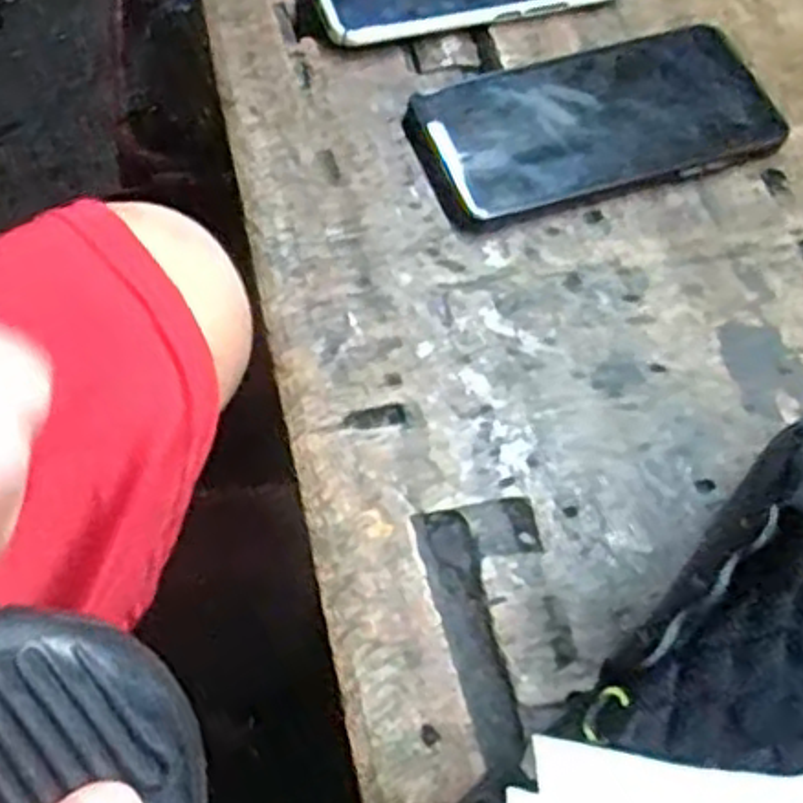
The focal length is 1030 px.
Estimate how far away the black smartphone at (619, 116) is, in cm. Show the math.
Edges: (421, 166), (760, 83)
Actual span across the line of sight ≈ 16.7 cm
Span in pixels = √((760 − 421)² + (166 − 83)²) = 349 px
Distance from the camera = focal length × actual span / span in pixels = 1030 × 16.7 / 349 = 49.3 cm
